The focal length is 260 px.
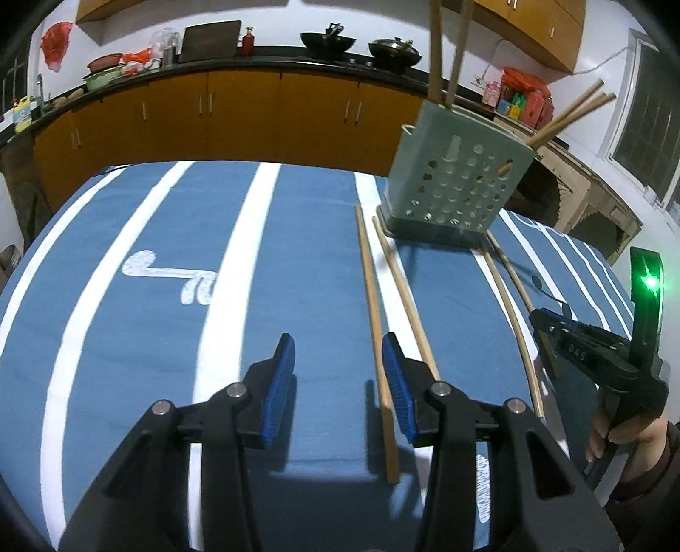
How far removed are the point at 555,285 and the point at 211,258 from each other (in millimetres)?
435

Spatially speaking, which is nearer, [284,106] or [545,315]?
[545,315]

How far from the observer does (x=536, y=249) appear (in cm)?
34.2

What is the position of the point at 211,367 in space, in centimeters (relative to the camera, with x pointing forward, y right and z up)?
(14.3, -8.0, -5.7)

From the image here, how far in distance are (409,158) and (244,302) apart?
0.185 meters

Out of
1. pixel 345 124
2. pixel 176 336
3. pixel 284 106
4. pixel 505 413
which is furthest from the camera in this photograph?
pixel 345 124

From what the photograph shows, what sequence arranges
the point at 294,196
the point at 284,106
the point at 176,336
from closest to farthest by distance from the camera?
the point at 176,336, the point at 294,196, the point at 284,106

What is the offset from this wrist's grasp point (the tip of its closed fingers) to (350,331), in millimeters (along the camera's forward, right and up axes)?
(52, 8, -4)

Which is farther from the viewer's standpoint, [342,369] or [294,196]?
[294,196]

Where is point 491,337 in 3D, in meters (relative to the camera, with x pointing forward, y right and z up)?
(0.201, 0.136, -0.054)

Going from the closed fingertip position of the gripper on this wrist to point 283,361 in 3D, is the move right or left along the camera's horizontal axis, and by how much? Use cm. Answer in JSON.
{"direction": "left", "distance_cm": 2.2}

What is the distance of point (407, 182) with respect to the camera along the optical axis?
0.224 meters

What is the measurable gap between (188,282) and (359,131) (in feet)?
4.316

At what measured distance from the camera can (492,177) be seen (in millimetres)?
214

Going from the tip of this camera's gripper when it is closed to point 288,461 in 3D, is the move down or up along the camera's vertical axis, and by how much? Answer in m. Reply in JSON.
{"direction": "down", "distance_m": 0.067}

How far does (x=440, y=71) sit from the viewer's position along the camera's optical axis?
139mm

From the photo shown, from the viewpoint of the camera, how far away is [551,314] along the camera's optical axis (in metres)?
0.196

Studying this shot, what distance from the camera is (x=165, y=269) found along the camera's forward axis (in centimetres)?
18.4

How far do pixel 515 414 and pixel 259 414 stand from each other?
0.080 m

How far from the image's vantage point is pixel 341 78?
3.271 feet

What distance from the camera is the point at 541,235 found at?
0.391 meters

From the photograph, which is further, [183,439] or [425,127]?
[425,127]

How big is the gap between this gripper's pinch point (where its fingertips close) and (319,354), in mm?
40

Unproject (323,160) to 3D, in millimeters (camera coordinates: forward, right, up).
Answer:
(1345, -87, 647)

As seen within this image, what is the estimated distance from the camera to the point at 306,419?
134 millimetres

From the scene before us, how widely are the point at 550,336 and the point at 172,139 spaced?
1695 millimetres

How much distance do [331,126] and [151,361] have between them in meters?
1.356
